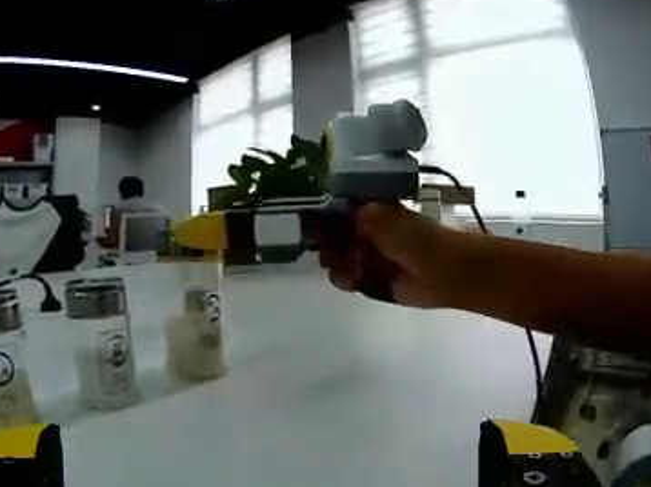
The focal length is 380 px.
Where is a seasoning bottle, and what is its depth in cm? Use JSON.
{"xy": [195, 331], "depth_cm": 28.7}
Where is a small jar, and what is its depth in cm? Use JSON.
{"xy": [93, 300], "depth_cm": 22.9}
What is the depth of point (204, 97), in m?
4.16
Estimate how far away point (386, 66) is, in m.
2.46
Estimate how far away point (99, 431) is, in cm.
20.3
